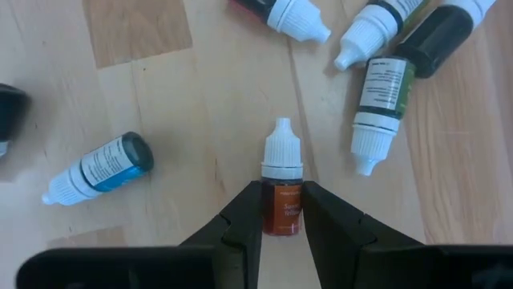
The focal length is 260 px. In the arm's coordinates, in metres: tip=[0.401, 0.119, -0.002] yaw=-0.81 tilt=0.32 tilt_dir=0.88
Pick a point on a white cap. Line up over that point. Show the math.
White cap: pixel (282, 164)
Where the gripper would land: (282, 190)
Gap right in the picture ~ 0.000 m
Gap up in the picture ~ 0.011 m
Picture right, in the arm's axes = (cos(yaw), sin(yaw)) = (cos(-0.81), sin(-0.81)) = (0.689, -0.724)
Picture up, in the arm's axes = (-sin(yaw), cos(yaw)) = (0.724, 0.689)
Move = gap right * picture right + gap up * picture up = 0.000 * (0.689, -0.724) + 0.011 * (0.724, 0.689) = (0.008, 0.008) m
Target = tip + move = (0.401, 0.119) + (0.008, 0.008) = (0.409, 0.127) m
Length of the move = sqrt(0.008**2 + 0.008**2) = 0.011 m
Lined up already (within 0.02 m)? 0.011 < 0.02, so yes
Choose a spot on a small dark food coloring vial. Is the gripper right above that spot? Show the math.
Small dark food coloring vial: pixel (120, 160)
Where the gripper would land: (282, 190)
Gap right in the picture ~ -0.065 m
Gap up in the picture ~ 0.013 m
Picture right, in the arm's axes = (cos(yaw), sin(yaw)) = (cos(-0.81), sin(-0.81)) = (0.689, -0.724)
Picture up, in the arm's axes = (-sin(yaw), cos(yaw)) = (0.724, 0.689)
Move = gap right * picture right + gap up * picture up = -0.065 * (0.689, -0.724) + 0.013 * (0.724, 0.689) = (-0.035, 0.056) m
Target = tip + move = (0.401, 0.119) + (-0.035, 0.056) = (0.366, 0.175) m
Length of the move = sqrt((-0.035)**2 + 0.056**2) = 0.066 m
Lined up (within 0.02 m)? 0.066 >= 0.02, so no
